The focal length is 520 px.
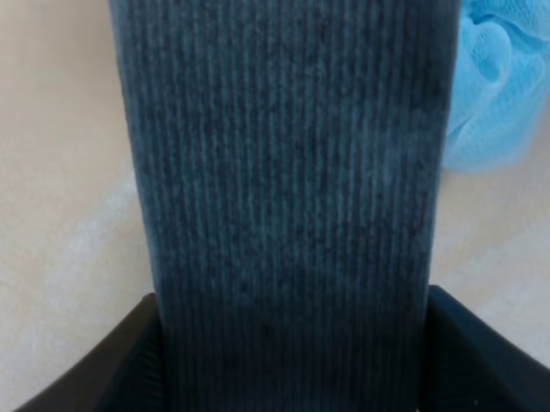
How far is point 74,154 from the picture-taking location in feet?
1.135

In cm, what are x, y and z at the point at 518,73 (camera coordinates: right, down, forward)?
(9.4, -5.2, 20.6)

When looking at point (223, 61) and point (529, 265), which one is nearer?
point (223, 61)

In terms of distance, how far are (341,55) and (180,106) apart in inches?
1.08

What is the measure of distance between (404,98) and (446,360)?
0.048 meters

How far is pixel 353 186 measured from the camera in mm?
90

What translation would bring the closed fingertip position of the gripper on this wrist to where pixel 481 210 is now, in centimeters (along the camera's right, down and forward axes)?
(11.3, -2.6, 18.3)

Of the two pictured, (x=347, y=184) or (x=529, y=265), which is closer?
(x=347, y=184)

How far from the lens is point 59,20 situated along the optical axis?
333mm

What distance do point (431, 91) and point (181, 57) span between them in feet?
0.132

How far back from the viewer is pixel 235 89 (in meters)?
0.085

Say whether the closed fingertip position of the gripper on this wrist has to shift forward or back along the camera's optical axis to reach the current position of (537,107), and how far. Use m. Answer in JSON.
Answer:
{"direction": "forward", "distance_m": 0.100}

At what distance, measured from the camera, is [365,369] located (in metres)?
0.103

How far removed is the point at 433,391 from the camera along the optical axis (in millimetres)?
104

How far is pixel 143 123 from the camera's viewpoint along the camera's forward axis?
8.8 centimetres

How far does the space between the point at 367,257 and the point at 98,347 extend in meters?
0.051

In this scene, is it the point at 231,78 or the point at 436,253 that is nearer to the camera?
the point at 231,78

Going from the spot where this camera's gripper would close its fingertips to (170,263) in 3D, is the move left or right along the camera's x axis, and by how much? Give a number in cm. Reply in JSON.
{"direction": "left", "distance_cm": 2.3}

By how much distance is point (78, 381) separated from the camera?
84 millimetres

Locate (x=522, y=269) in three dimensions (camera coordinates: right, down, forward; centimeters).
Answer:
(14.1, 3.6, 30.5)

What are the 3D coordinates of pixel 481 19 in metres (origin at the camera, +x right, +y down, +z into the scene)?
(0.077, -0.071, 0.200)

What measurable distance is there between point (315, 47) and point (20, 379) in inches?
15.03

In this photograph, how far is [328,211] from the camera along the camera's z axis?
0.091 meters

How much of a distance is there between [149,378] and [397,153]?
61mm

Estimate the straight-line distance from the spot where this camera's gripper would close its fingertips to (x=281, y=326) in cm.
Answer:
2.1
